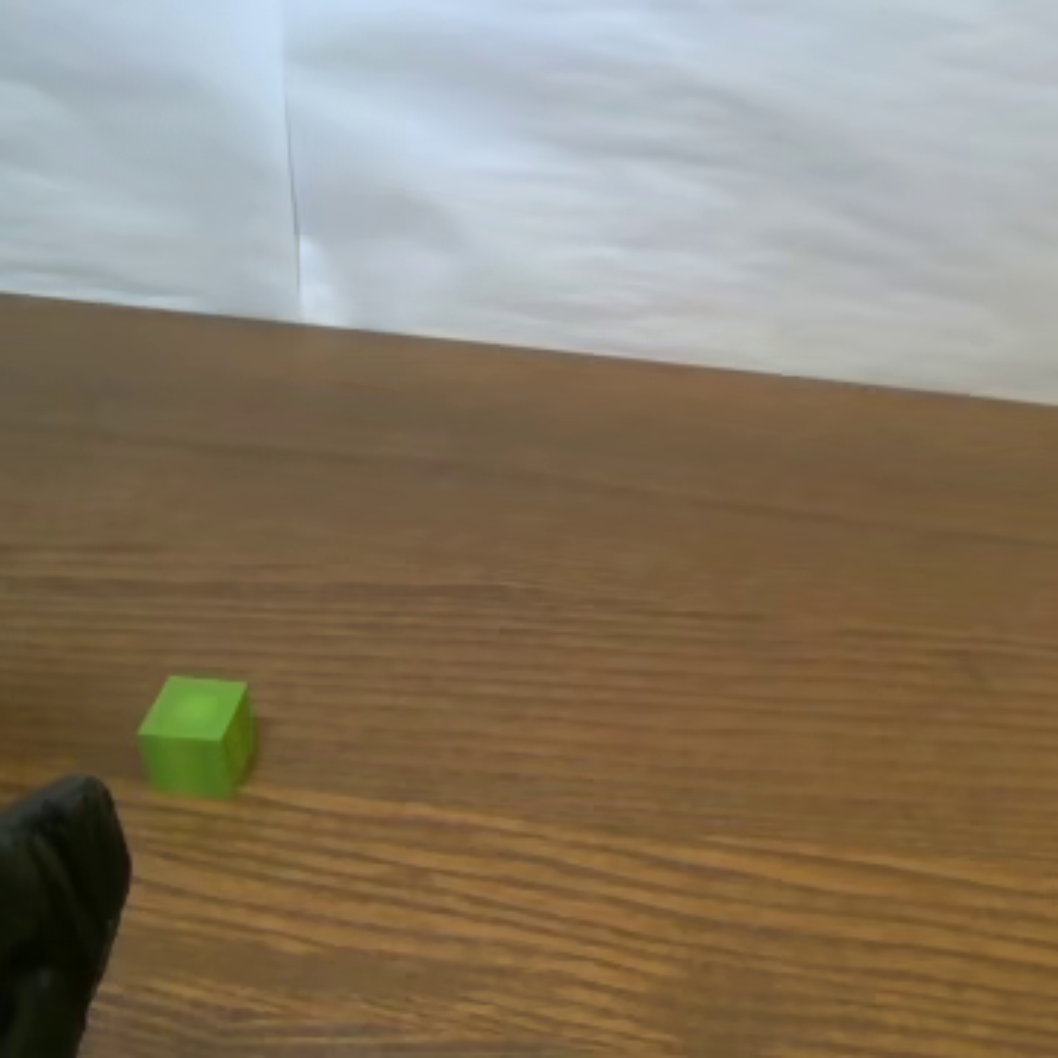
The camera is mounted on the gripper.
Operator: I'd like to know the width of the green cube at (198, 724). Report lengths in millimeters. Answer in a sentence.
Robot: Measured across, the green cube at (198, 724) comes to 35 millimeters.
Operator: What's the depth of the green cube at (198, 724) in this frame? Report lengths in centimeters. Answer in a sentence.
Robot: From the viewpoint of this photo, the green cube at (198, 724) is 30.3 centimeters away.
